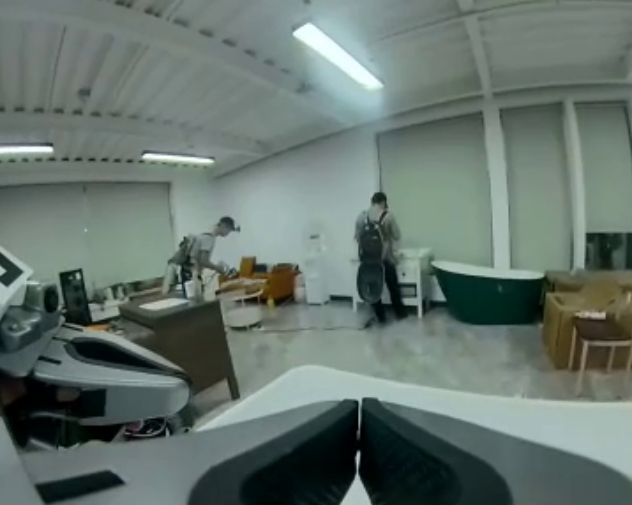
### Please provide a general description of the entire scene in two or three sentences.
The photo shows a bright indoor room with white walls, a ribbed white ceiling, fluorescent lights and pale blinds over the windows. Individuals are working among assorted furniture, and cardboard boxes stand to one side. Dark gripper jaws and grey robotic equipment appear in the foreground.

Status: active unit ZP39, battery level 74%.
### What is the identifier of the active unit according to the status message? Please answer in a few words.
Unit ZP39

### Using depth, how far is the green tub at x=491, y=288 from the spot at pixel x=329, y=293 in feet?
About 8.6 ft

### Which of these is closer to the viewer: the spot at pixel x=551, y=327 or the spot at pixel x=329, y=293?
The spot at pixel x=551, y=327

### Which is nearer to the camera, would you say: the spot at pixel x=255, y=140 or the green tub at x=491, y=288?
The green tub at x=491, y=288

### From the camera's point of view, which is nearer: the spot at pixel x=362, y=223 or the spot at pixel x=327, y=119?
The spot at pixel x=362, y=223

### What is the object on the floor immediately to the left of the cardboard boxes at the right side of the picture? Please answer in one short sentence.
It is a dark green bathtub with a white rim.

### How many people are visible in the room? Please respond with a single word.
Two

